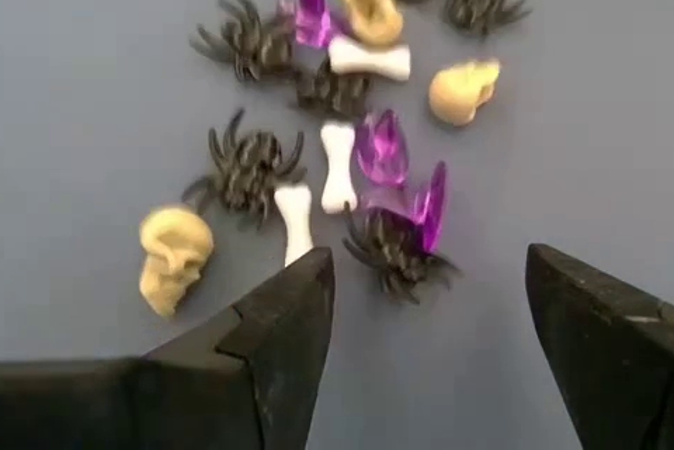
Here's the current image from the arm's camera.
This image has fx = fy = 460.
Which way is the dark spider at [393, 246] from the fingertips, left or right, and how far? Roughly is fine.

left: 8 mm

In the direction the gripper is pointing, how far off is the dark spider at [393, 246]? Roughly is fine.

10 mm

